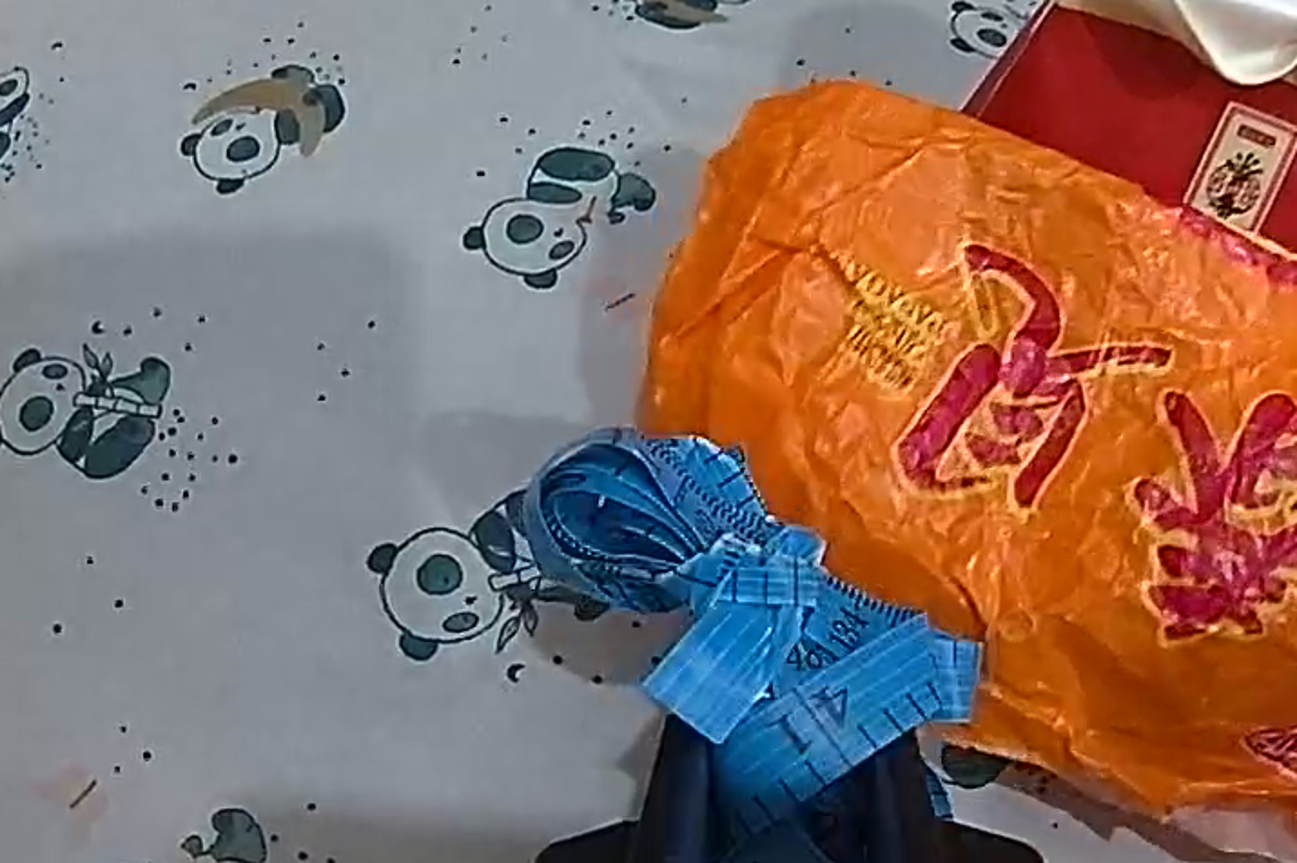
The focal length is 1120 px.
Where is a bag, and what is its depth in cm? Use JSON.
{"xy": [1239, 533], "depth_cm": 13.5}
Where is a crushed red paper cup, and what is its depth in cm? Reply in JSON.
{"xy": [1219, 51], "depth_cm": 14.6}
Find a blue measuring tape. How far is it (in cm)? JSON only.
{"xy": [797, 673], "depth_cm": 11.5}
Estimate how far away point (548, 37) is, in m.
0.228
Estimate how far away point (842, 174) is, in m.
0.148
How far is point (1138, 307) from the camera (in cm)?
14.0
